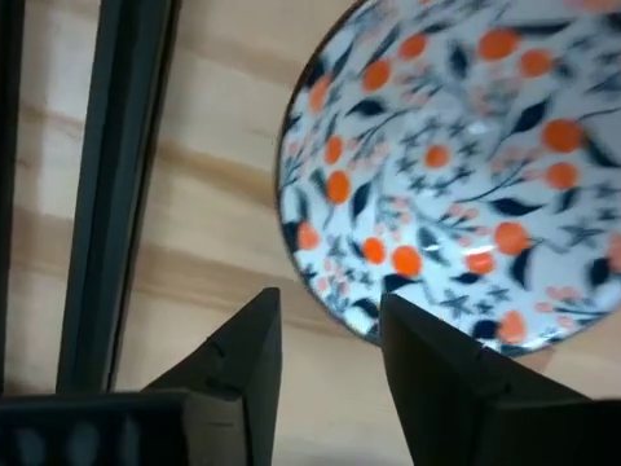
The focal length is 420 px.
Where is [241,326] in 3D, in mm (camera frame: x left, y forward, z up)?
(14, 81, -18)

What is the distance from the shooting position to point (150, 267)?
185mm

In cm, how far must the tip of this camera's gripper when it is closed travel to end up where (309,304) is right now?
8.5

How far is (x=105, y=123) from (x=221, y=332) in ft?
0.366

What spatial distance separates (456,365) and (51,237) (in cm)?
17.4

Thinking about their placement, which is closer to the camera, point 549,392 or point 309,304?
point 549,392

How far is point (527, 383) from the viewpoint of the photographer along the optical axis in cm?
6.3

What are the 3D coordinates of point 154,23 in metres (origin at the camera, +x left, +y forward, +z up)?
(0.056, 0.148, 0.075)

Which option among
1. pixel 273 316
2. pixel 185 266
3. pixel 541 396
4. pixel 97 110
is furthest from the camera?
pixel 185 266

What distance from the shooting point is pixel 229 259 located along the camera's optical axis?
18.5cm

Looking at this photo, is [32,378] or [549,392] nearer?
[549,392]

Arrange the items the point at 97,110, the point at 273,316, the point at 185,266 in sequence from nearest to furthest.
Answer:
the point at 273,316
the point at 97,110
the point at 185,266

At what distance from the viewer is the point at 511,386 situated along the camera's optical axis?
62 millimetres

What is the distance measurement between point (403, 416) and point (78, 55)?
165 mm

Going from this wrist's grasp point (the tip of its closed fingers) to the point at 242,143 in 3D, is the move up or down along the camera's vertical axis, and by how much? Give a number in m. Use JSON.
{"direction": "up", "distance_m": 0.057}

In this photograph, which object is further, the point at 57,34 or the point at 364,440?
the point at 364,440

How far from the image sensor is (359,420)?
21.5 cm

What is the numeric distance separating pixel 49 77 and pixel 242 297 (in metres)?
0.118

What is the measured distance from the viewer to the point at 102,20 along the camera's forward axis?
0.478 feet

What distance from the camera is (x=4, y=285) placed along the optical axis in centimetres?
17.9

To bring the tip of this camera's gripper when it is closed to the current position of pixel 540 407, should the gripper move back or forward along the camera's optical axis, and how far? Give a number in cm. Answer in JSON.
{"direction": "back", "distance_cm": 6.1}

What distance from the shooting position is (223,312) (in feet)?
0.634

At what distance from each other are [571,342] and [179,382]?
208 millimetres

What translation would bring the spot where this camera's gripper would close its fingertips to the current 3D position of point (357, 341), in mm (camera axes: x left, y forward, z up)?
(-16, 91, -31)

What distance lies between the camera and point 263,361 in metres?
0.074

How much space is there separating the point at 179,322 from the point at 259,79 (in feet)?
0.375

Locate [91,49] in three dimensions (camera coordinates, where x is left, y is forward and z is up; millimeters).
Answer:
(83, 155, 69)
